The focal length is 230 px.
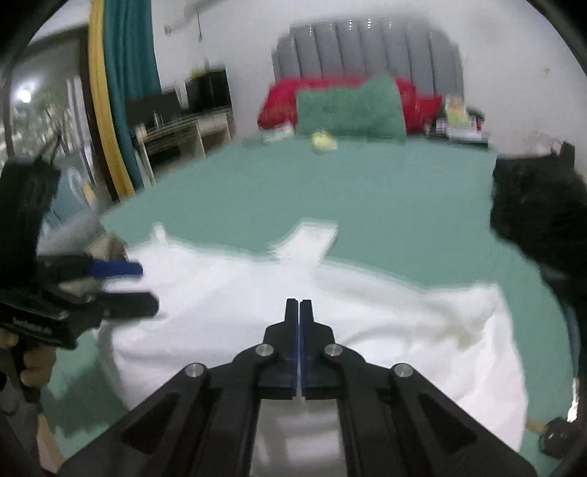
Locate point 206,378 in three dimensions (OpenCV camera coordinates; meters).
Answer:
(-0.029, 0.043, 0.061)

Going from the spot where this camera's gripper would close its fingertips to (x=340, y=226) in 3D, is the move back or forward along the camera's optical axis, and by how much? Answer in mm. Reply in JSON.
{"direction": "forward", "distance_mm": 203}

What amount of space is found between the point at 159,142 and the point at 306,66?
4.431ft

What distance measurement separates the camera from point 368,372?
0.07 metres

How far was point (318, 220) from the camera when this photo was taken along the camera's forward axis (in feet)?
1.15

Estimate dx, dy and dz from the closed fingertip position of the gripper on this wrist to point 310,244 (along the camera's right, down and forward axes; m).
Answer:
(0.019, -0.040, 0.161)

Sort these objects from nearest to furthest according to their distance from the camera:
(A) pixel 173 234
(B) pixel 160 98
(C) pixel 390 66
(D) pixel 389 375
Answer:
(D) pixel 389 375
(A) pixel 173 234
(C) pixel 390 66
(B) pixel 160 98

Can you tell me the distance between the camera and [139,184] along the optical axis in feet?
4.81

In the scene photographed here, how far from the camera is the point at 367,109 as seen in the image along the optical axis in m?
0.84

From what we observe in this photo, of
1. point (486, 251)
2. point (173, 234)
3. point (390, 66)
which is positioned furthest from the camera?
point (390, 66)

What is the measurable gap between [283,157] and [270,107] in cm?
95.8

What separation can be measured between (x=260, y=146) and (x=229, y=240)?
609 mm

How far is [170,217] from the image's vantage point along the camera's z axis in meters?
0.43

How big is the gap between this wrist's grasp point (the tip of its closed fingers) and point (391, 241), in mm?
217

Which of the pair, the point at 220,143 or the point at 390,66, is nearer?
the point at 390,66

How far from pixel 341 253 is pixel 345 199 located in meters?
0.15

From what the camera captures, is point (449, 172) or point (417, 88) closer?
point (449, 172)

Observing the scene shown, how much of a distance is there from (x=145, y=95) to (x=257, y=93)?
3.625 feet

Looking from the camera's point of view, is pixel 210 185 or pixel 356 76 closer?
pixel 210 185

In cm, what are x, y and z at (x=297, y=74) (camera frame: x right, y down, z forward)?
(2.0, -127.0, 128.5)

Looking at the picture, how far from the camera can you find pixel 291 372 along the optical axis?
0.07 metres

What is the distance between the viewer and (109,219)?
49.4cm

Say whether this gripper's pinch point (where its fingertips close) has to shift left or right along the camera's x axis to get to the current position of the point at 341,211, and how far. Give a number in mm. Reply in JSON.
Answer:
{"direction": "right", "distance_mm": 77}

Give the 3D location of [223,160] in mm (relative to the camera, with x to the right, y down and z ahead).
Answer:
(-251, -310, 724)

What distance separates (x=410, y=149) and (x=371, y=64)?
3.429ft

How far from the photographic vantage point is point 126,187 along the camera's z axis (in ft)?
4.58

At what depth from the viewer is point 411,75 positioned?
42.58 inches
